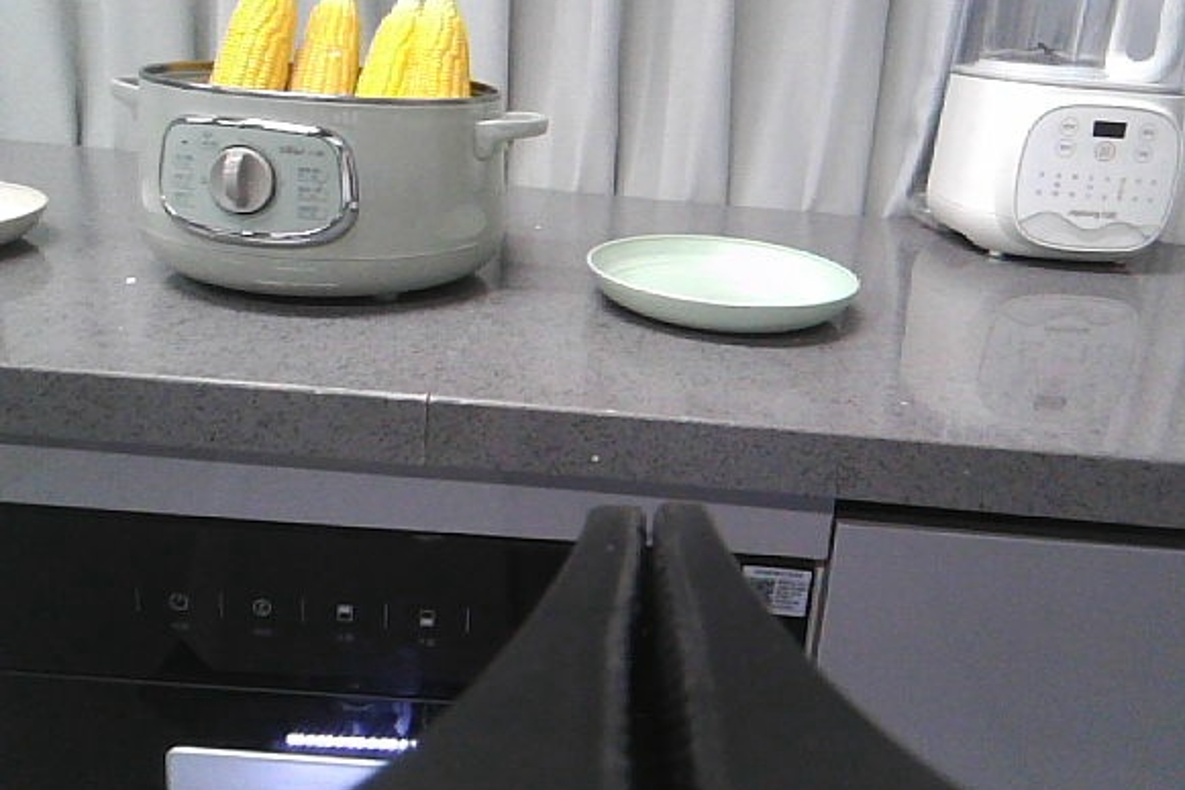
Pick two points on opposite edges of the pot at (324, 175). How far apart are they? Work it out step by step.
Real size ≈ 12.3 cm
Endpoints: (315, 294), (330, 97)
Size in the image = √((330 - 315)² + (294 - 97)²) = 198 px
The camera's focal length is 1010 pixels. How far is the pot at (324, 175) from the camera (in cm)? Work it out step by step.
Depth = focal length · real size / size in the image = 1010 · 12.3 / 198 = 62.7 cm
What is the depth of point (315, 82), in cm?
75.3
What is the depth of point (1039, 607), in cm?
57.6
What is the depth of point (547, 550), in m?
0.57
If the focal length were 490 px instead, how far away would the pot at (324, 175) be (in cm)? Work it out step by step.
Depth = focal length · real size / size in the image = 490 · 12.3 / 198 = 30.4 cm
